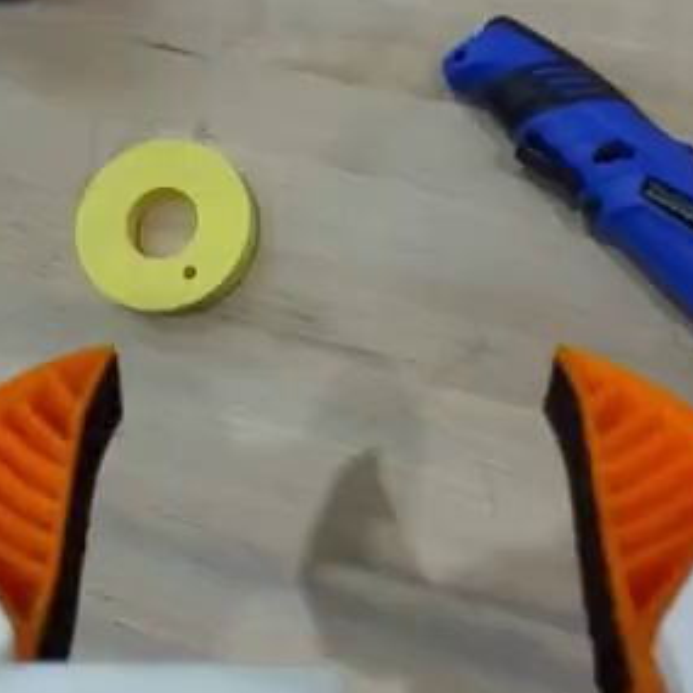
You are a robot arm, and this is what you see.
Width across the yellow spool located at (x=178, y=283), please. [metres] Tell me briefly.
0.092 m, roughly.
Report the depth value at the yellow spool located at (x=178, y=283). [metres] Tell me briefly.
Roughly 0.429 m from the viewpoint.
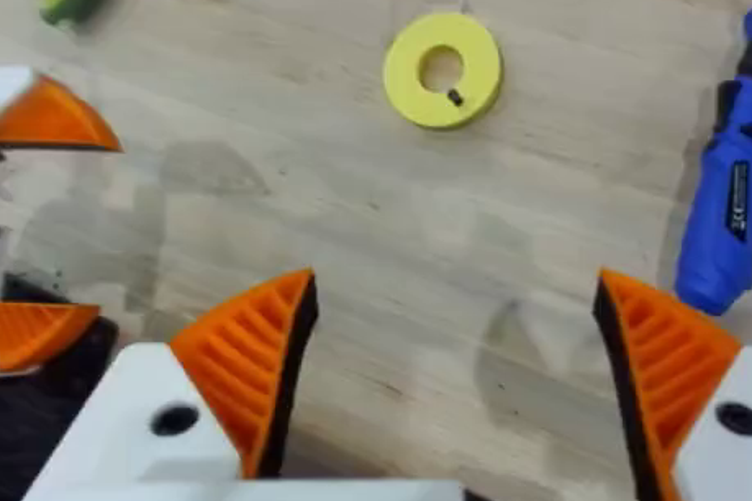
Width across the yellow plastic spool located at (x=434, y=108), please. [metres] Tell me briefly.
0.091 m, roughly.
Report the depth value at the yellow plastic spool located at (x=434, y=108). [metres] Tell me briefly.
Roughly 0.449 m from the viewpoint.
